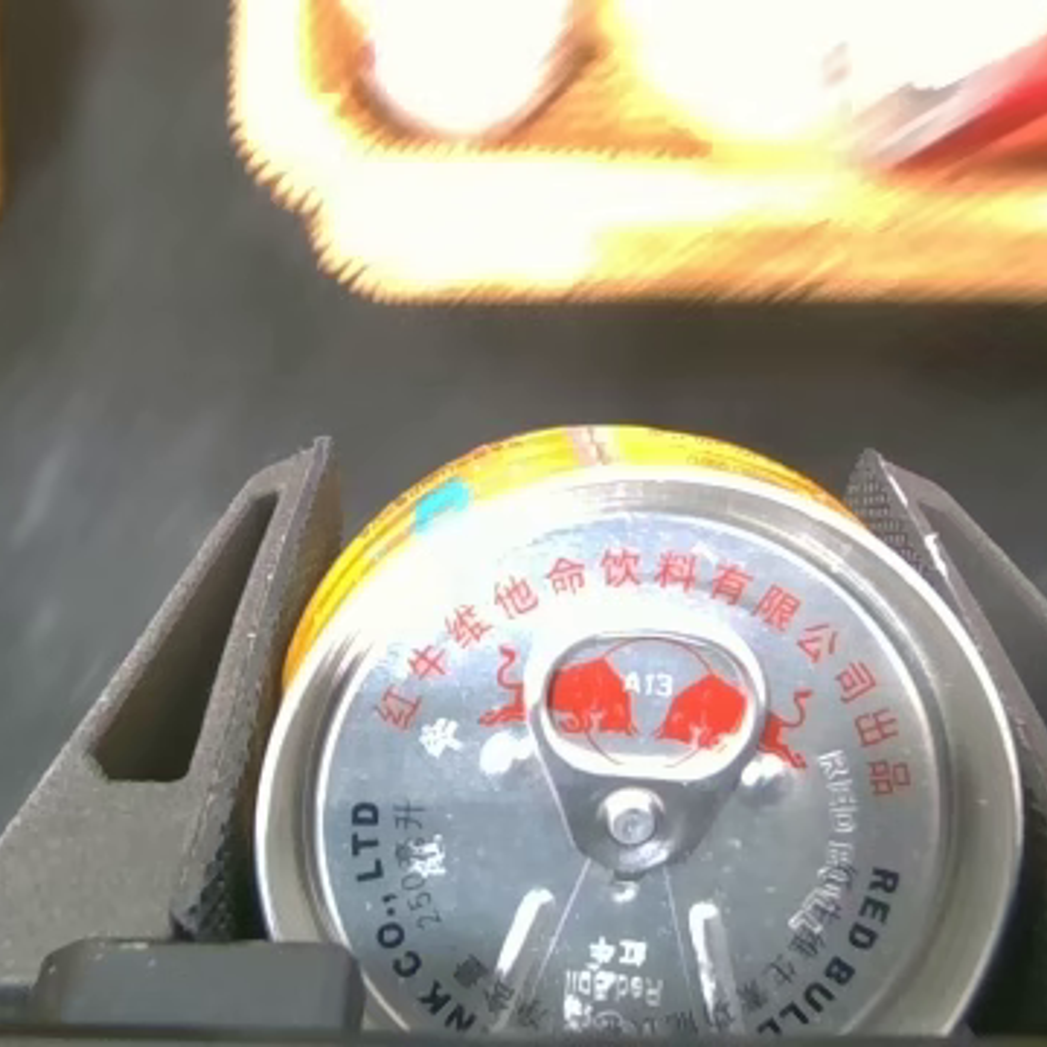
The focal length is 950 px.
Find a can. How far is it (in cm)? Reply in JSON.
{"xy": [638, 795], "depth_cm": 8.1}
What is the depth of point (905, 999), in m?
0.081
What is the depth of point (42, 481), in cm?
25.8
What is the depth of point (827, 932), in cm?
8.2
